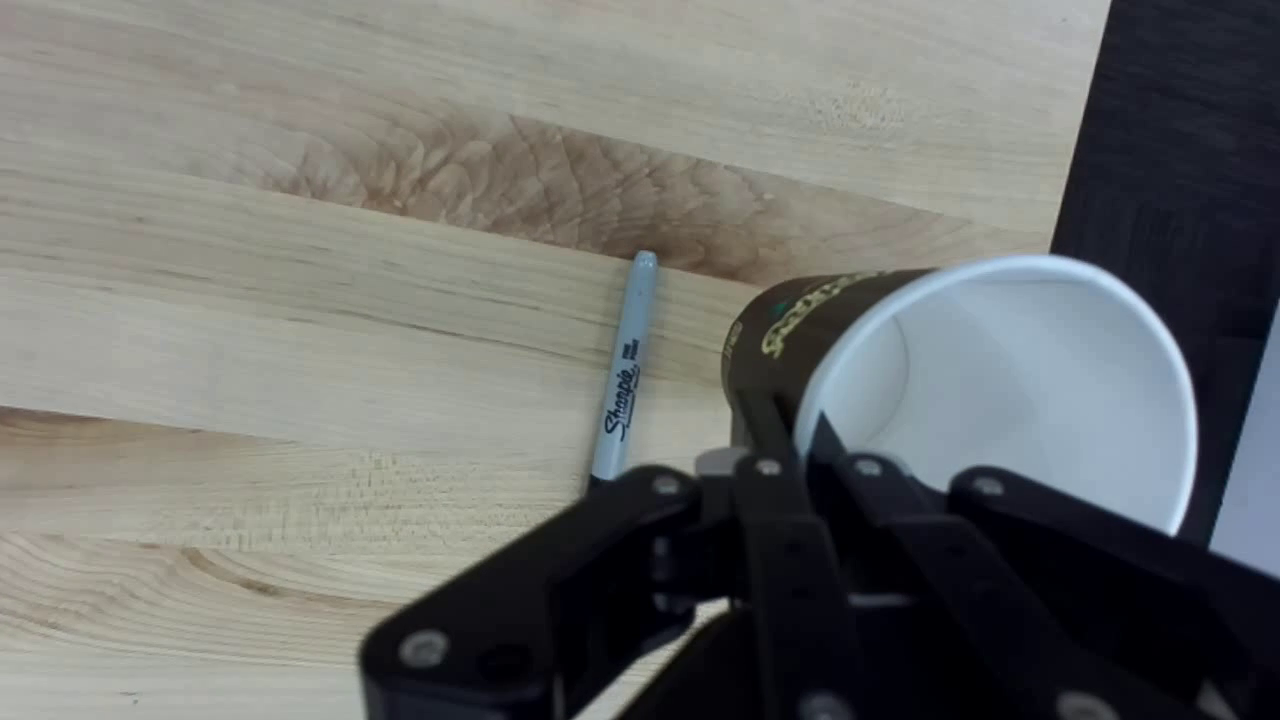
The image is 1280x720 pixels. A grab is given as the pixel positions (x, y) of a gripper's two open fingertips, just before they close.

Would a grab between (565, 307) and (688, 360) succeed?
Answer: Yes

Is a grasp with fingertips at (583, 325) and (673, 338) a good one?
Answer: Yes

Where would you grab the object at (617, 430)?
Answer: [[581, 349], [665, 365]]

